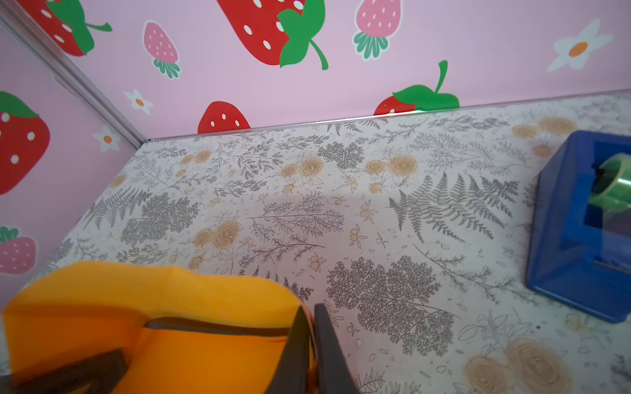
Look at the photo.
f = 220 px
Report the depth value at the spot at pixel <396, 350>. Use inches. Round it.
8

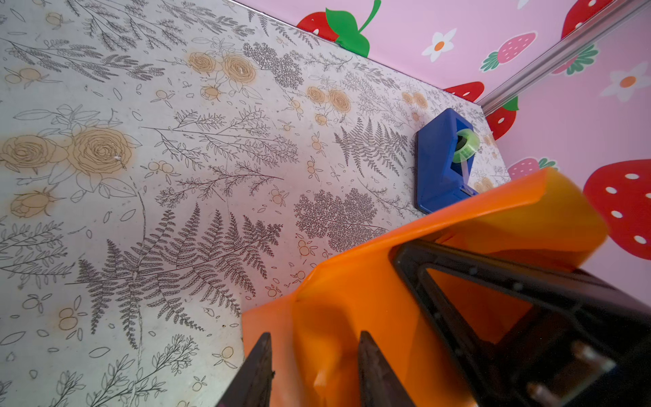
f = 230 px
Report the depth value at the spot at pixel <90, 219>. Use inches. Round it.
7

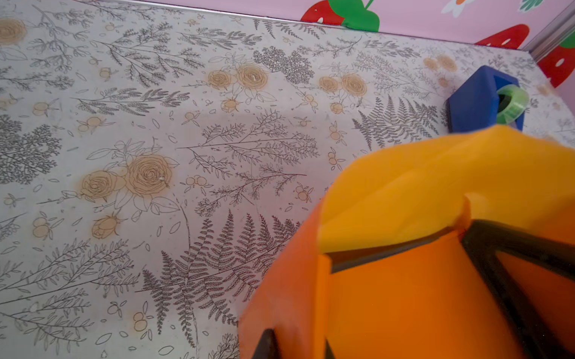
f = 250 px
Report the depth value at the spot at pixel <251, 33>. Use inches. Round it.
15

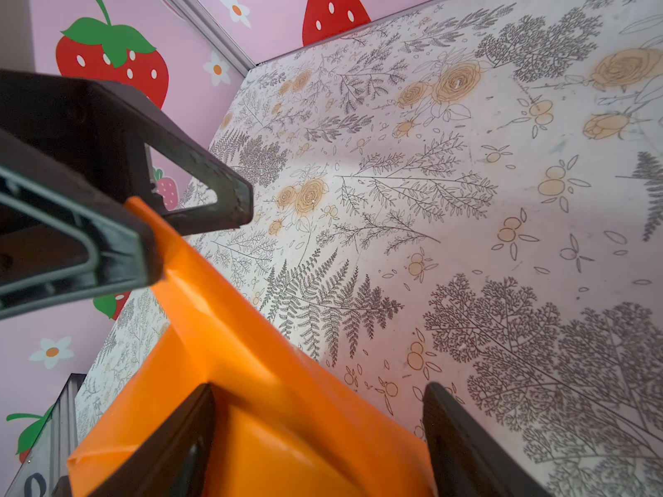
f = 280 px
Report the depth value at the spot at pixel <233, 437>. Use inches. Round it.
3

